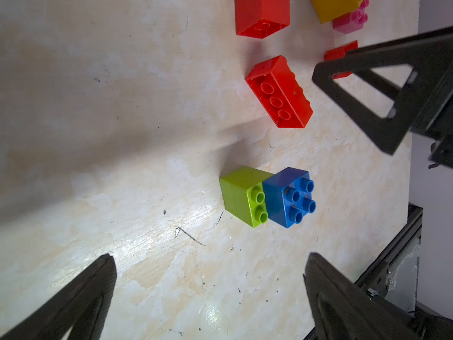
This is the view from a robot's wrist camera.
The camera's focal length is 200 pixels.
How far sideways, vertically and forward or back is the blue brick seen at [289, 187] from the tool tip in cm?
5.9 cm right, 0.3 cm up and 5.5 cm forward

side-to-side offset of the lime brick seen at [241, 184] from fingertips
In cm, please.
2.8 cm right

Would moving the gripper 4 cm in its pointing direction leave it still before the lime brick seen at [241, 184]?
yep

